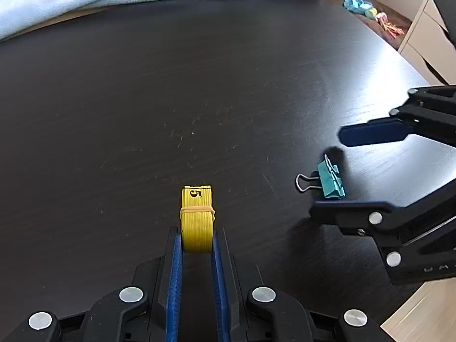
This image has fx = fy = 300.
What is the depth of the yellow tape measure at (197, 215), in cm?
12.3
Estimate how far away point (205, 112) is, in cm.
22.0
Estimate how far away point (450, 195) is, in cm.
10.1
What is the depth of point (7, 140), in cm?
19.4
